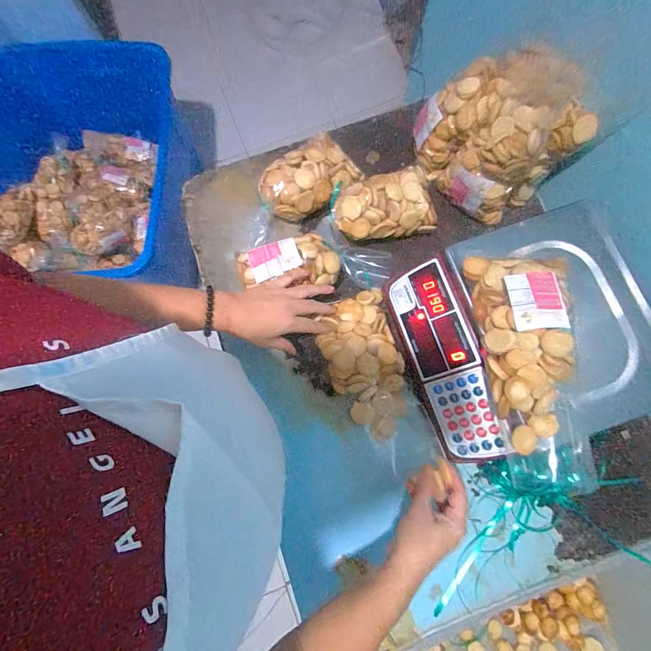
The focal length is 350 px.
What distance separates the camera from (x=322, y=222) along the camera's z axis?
56.0 centimetres

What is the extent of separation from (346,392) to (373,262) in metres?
0.209

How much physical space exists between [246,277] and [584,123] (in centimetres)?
50.0

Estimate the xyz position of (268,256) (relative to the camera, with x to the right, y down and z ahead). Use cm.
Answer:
(-8.4, -10.2, 52.3)

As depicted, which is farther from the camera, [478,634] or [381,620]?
[478,634]

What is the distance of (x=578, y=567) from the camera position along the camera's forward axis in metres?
0.513

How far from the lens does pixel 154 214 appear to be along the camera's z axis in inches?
39.31

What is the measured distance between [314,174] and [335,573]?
1.952 feet

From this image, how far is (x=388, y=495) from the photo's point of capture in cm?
52.5

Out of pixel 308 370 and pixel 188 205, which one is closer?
pixel 308 370

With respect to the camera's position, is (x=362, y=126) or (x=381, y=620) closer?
(x=381, y=620)

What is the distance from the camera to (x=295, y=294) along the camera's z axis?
0.488m

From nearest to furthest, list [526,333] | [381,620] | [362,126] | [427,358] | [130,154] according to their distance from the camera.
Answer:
[381,620]
[526,333]
[427,358]
[362,126]
[130,154]

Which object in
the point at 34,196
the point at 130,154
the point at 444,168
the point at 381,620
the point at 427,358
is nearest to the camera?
the point at 381,620

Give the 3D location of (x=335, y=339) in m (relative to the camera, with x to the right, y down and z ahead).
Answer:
(0.015, 0.021, 0.541)

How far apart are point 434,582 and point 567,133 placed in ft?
2.147

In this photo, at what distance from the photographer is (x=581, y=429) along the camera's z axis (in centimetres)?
54.5

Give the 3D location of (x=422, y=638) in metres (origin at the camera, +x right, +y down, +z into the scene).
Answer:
(0.137, 0.442, 0.499)

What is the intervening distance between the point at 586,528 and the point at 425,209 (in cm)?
53.2

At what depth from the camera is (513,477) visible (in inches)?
20.23

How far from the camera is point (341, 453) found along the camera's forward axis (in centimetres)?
55.1

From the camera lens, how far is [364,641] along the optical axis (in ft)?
1.125

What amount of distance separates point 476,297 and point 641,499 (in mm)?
407
